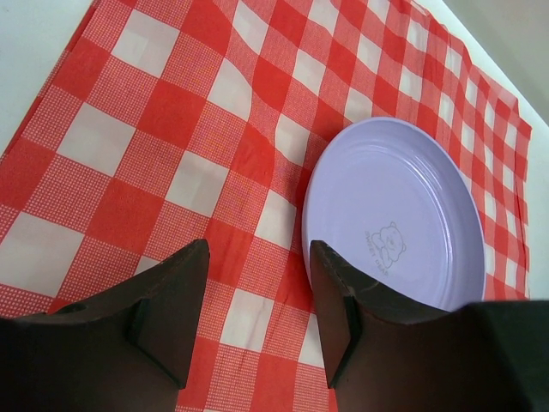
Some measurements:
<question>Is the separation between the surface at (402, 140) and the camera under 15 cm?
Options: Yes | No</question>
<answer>No</answer>
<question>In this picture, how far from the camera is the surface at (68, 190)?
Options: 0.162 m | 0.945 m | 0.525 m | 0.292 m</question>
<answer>0.162 m</answer>
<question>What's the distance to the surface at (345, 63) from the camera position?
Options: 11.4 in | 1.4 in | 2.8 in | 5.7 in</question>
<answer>11.4 in</answer>
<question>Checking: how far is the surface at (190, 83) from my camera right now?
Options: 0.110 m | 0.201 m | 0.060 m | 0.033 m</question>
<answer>0.201 m</answer>
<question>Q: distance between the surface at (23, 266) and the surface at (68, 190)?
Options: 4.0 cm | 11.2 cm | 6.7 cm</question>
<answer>4.0 cm</answer>
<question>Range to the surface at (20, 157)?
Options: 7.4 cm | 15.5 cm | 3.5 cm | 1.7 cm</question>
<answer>15.5 cm</answer>
